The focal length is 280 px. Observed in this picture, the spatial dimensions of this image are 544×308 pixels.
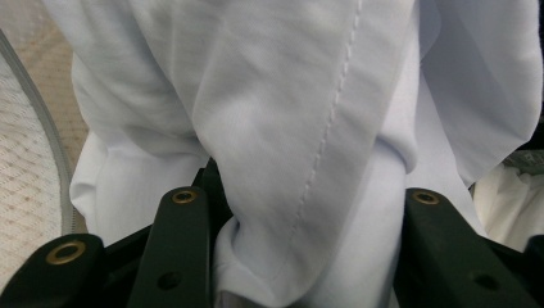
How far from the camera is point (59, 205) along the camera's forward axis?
0.442 feet

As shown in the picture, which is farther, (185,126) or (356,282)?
(185,126)

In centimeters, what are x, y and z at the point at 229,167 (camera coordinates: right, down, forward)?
(-1.0, 0.3, 6.7)

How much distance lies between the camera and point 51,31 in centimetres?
17.8

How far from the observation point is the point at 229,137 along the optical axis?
0.218 ft

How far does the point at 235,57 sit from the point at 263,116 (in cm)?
1.5

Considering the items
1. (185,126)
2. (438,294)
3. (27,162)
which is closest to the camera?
(438,294)

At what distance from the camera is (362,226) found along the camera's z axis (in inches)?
2.47

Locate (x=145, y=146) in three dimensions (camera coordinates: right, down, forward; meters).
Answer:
(-0.051, -0.003, 0.112)

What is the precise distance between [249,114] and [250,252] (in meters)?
0.03

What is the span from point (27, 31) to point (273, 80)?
20.2 cm

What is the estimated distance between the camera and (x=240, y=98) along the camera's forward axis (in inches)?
2.59

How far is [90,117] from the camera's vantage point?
11.3 centimetres

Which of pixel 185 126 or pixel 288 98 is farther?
pixel 185 126

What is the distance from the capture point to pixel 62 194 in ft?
0.45

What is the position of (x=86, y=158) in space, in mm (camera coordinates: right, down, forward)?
(-78, 2, 118)

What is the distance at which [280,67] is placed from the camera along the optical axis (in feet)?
0.20

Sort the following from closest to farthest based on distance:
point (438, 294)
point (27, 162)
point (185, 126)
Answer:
point (438, 294) < point (185, 126) < point (27, 162)

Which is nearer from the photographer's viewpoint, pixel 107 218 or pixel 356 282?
pixel 356 282

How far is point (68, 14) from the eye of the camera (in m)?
0.08

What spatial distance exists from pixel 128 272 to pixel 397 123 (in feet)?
0.24

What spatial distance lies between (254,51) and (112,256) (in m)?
0.06

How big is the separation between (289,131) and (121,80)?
2.56 inches
